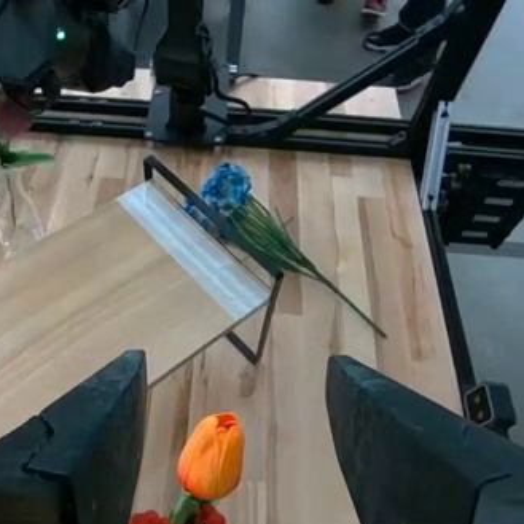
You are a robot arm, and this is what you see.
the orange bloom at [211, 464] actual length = 43 millimeters
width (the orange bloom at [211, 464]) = 30 millimeters
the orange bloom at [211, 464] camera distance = 257 millimeters
